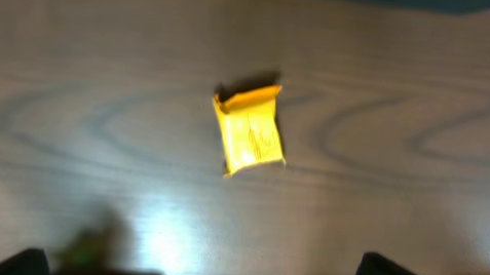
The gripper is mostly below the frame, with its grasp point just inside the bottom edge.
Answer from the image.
the yellow packet at (246, 113) sideways correction = Right 0.040 m
tool tip to the yellow packet at (246, 113) along axis = 0.200 m
